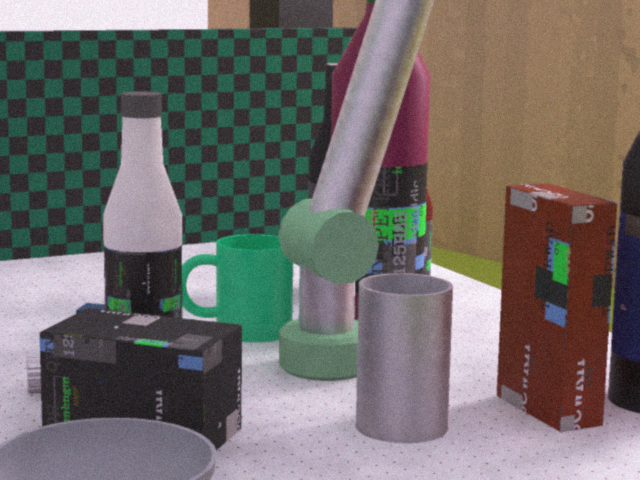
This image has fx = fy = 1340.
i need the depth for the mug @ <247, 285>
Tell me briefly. The mug @ <247, 285> is at a depth of 3.8 feet.
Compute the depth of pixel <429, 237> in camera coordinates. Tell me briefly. In this image, the depth of pixel <429, 237> is roughly 4.4 feet.
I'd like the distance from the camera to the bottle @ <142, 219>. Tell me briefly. The bottle @ <142, 219> appears at a camera distance of 3.3 feet.
